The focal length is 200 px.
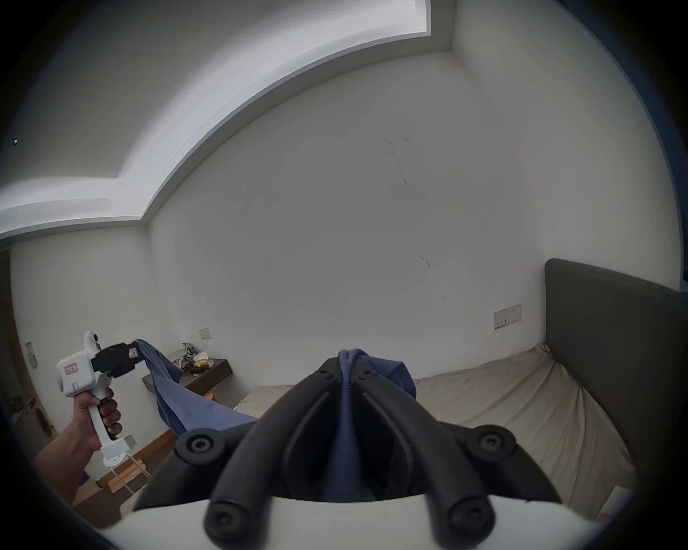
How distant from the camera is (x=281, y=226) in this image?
109.3 centimetres

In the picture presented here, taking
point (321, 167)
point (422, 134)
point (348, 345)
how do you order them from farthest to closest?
point (348, 345) → point (321, 167) → point (422, 134)

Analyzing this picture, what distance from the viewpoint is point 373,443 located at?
67 mm

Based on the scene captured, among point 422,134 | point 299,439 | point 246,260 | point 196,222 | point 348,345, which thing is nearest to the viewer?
point 299,439

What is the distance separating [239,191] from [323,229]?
66.2 centimetres

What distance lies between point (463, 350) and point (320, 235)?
969 mm

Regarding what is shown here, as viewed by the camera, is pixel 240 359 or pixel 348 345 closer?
pixel 348 345

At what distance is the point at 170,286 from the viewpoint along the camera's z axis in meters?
1.570

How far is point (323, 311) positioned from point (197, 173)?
1511 mm

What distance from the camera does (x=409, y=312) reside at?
969mm

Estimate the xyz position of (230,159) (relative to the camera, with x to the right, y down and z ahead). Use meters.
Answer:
(-0.794, -0.814, 1.137)

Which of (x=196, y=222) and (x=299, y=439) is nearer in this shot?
(x=299, y=439)

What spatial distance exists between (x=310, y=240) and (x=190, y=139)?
1499 millimetres

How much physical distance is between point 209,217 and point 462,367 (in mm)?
1915

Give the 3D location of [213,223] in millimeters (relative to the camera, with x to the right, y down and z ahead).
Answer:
(-941, -373, 1253)

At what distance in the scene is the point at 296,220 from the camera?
41.83 inches

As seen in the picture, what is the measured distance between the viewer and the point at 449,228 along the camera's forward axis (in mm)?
851

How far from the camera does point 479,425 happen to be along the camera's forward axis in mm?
535

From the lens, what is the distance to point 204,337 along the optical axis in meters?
1.501

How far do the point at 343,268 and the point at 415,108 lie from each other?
94.1cm

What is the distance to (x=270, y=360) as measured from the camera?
4.234 ft

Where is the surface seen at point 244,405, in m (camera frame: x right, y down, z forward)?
(-0.686, 0.901, 1.114)

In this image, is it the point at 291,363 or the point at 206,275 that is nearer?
the point at 291,363
